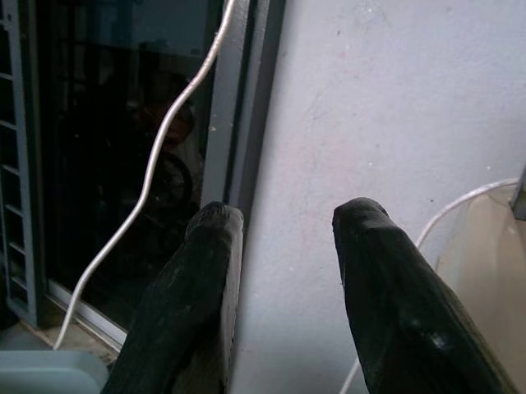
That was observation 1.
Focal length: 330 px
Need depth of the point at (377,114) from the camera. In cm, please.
43 cm
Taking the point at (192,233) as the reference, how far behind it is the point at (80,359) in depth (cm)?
25 cm
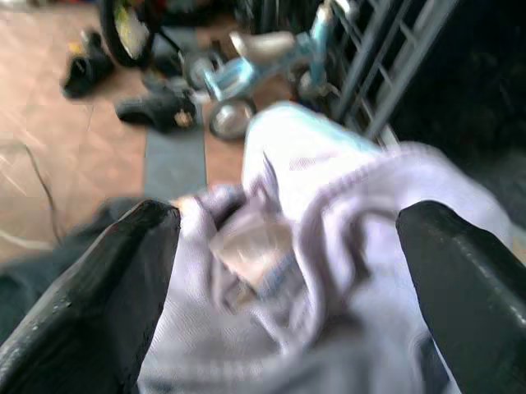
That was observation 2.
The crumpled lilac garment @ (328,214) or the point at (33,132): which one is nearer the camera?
The crumpled lilac garment @ (328,214)
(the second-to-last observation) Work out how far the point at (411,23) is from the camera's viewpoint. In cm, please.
39 cm
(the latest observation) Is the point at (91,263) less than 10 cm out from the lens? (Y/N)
Y
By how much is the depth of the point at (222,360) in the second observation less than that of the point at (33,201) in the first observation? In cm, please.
77 cm
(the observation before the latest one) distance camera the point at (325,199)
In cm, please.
48 cm
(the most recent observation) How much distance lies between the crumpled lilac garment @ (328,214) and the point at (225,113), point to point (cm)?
84 cm
